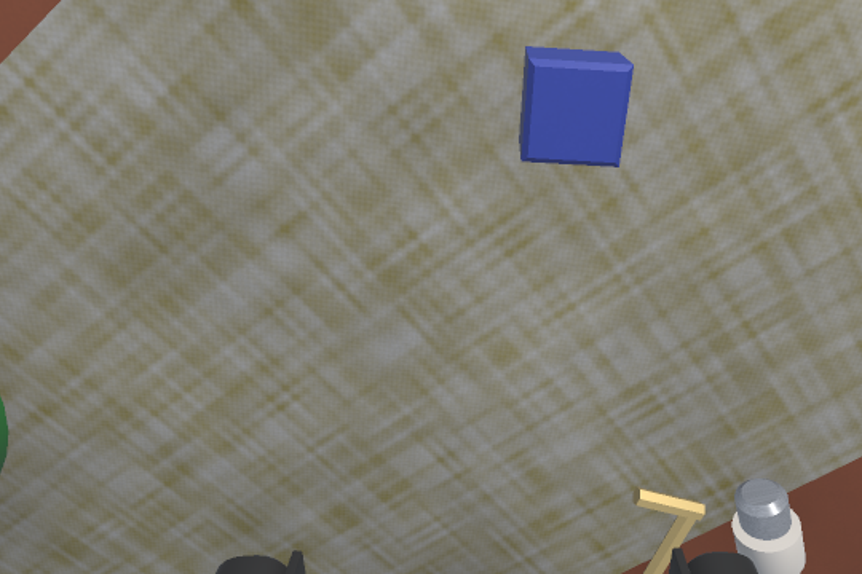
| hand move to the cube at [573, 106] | 0.7 in right / 2.7 in up / 2.0 in forward |
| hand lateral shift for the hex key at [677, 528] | 2.3 in right |
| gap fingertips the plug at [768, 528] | 4.3 in |
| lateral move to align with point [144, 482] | 4.2 in left |
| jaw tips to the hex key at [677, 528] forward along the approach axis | 2.8 in |
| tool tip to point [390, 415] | 3.3 in |
